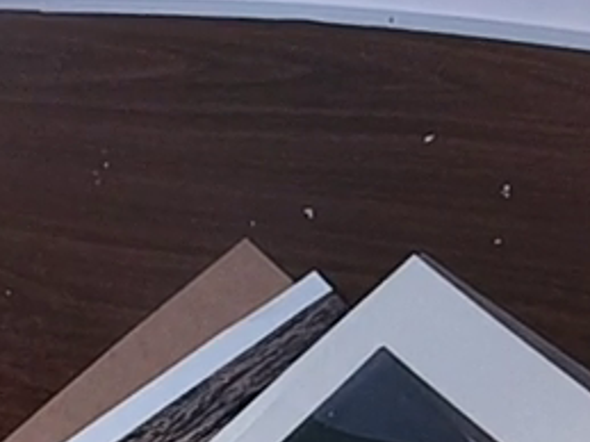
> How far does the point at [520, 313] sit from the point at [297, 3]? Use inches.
About 11.6in.
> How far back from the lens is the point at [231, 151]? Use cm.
47.3cm or so.
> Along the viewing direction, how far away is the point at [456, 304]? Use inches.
It's 15.4in away.
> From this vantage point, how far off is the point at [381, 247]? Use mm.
The camera is 420mm from the point at [381, 247].
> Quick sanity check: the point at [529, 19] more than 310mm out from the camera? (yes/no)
yes
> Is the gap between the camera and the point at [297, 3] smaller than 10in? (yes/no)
no
